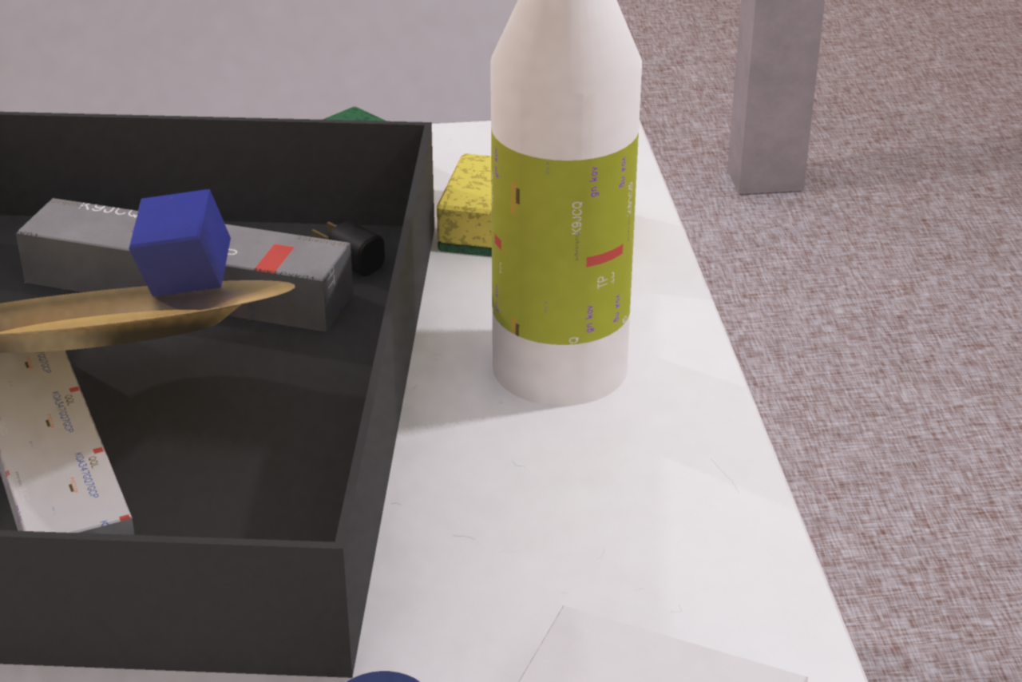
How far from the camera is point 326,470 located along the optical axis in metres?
0.86

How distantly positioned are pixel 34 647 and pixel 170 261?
238 mm

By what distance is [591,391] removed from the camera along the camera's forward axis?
911mm

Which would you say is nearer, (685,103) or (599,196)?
(599,196)

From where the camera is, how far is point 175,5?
1387 mm

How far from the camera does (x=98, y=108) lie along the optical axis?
1430 millimetres

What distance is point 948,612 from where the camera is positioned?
1.80 meters

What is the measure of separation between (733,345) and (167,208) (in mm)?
1410

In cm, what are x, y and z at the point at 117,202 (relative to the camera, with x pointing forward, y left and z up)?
(107.1, 25.2, 8.9)

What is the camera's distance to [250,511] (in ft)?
2.73

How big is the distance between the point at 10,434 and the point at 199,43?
65.7 cm

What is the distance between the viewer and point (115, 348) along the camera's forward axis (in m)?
0.95

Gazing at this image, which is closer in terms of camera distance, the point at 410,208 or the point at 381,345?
the point at 381,345

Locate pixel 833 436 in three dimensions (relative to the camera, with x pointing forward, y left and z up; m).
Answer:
(2.060, -0.398, -0.117)

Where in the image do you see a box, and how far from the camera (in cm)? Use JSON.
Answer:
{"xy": [54, 450], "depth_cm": 81.2}

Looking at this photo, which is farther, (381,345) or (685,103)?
(685,103)

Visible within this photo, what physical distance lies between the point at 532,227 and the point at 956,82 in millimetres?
2227

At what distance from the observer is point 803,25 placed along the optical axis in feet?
7.95
